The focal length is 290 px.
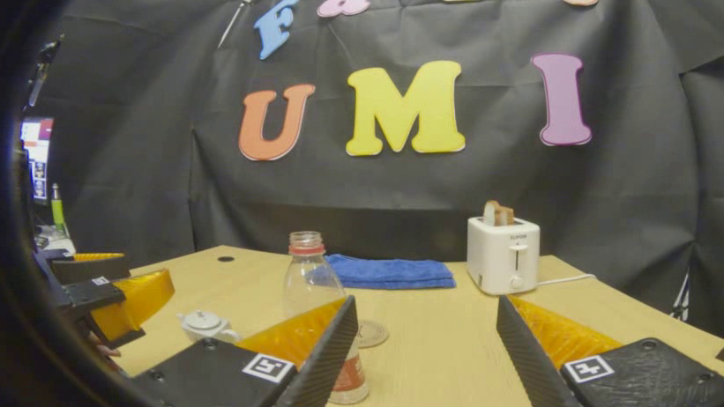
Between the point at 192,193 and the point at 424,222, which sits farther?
the point at 192,193

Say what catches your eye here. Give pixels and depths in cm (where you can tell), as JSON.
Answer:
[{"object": "blue towel", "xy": [391, 271], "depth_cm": 69.3}, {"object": "water bottle", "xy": [309, 280]}, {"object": "toaster", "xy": [503, 255], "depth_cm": 49.9}, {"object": "coaster", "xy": [370, 333], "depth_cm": 43.0}]

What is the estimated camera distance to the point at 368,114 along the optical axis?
32.89 inches

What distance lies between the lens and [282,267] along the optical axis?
0.798 metres

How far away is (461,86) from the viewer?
0.727m

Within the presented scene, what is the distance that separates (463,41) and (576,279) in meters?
0.867

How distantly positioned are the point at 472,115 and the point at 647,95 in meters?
0.595

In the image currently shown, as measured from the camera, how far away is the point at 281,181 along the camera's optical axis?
944mm

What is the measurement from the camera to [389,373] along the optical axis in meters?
0.316

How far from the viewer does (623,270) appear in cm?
53.1

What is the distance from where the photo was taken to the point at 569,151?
23.86 inches

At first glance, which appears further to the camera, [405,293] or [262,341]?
[405,293]

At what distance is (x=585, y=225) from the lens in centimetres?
60.3

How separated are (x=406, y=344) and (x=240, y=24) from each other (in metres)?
1.692

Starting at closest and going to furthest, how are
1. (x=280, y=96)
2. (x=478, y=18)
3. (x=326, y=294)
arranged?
(x=326, y=294), (x=478, y=18), (x=280, y=96)

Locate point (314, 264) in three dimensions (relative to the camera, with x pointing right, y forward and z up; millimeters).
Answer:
(-45, 250, -63)

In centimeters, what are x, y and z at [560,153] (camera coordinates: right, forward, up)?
(53.6, 61.9, 14.8)

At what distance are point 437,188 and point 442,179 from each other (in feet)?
0.109
